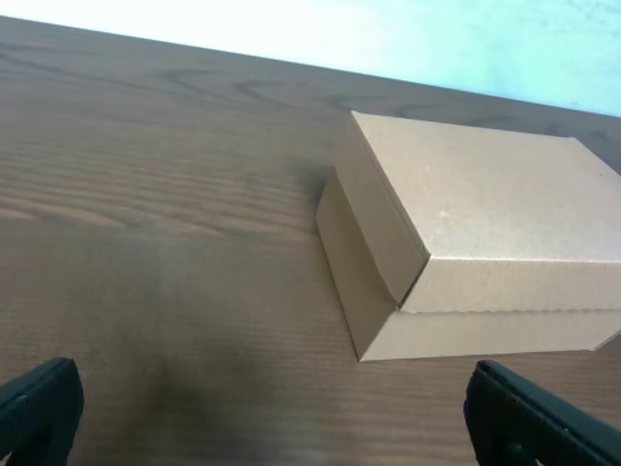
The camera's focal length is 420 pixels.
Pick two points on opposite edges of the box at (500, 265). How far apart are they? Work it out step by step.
Actual span ≈ 15.7 cm
Endpoints: (494, 130), (505, 352)
Span in the image = √((505 − 494)² + (352 − 130)²) = 222 px
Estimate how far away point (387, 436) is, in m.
0.235
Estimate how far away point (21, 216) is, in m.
0.295
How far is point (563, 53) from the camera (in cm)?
61.8
